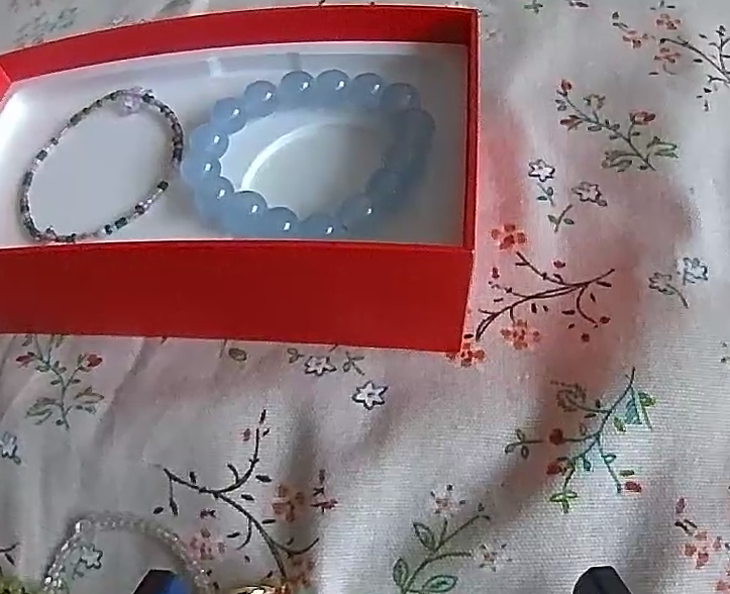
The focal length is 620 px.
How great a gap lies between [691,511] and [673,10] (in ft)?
0.695

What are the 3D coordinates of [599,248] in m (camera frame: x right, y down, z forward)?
(0.076, -0.018, 0.194)

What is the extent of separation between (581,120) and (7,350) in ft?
0.743

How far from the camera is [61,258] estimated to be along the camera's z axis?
0.152 meters

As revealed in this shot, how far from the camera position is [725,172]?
0.197 meters

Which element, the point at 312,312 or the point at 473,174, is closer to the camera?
the point at 473,174

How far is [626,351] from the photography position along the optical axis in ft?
0.548

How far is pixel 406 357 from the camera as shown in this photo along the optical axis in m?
0.184

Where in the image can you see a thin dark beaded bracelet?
(102, 164)

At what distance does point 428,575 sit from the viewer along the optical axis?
15.4cm

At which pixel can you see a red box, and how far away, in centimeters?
[198,295], 16.7 centimeters

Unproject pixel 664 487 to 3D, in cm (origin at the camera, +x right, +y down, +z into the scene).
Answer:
(8.3, 5.0, 15.1)

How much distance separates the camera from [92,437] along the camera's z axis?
180 mm

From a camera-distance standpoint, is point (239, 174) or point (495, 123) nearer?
point (239, 174)

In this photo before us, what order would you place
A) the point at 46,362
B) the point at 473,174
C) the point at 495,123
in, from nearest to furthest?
the point at 473,174
the point at 46,362
the point at 495,123

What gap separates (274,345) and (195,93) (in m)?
0.090

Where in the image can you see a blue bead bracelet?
(307, 156)

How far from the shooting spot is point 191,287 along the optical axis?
0.162 meters

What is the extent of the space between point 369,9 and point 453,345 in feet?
0.354

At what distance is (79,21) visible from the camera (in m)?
0.283
